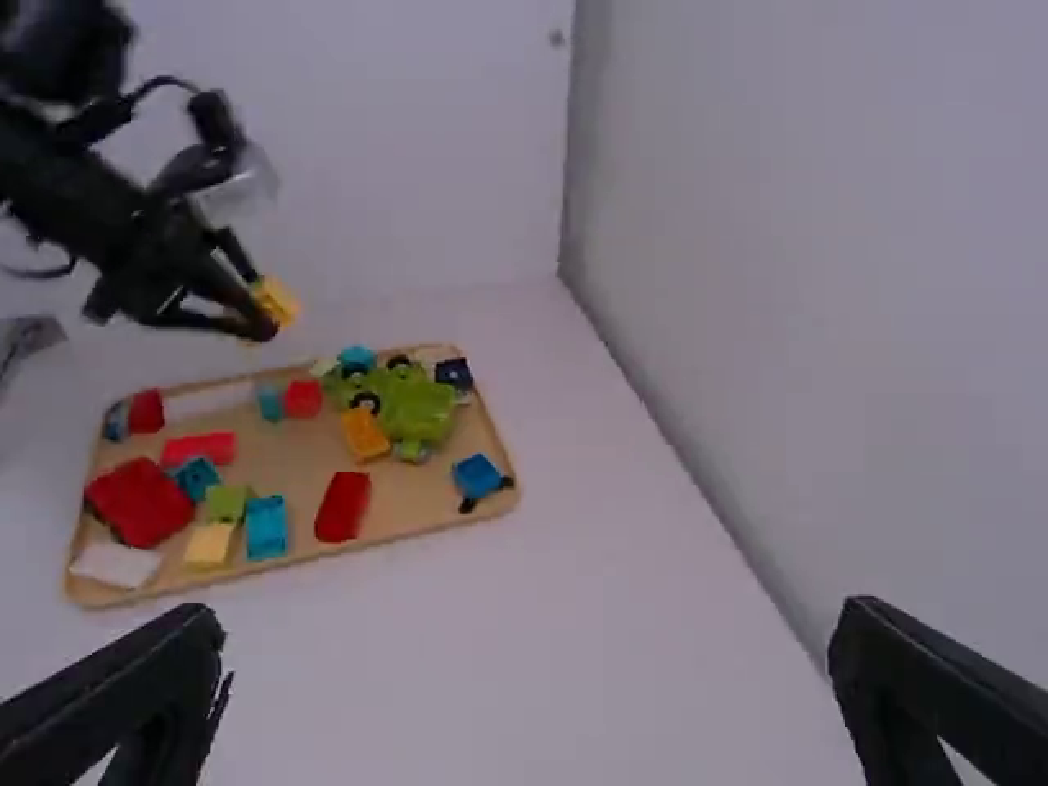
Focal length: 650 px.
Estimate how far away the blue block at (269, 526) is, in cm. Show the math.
Real size ≈ 3.3 cm
Endpoints: (246, 529), (287, 525)
Size in the image = √((287 - 246)² + (529 - 525)²) = 41 px
Depth = focal length · real size / size in the image = 650 · 3.3 / 41 = 52.3 cm
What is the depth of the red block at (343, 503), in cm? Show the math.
Real size ≈ 6.6 cm
Endpoints: (332, 541), (354, 472)
Size in the image = √((354 - 332)² + (541 - 472)²) = 72 px
Depth = focal length · real size / size in the image = 650 · 6.6 / 72 = 59.6 cm
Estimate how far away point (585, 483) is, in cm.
61.8
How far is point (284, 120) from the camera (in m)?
0.689
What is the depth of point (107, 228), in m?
0.358
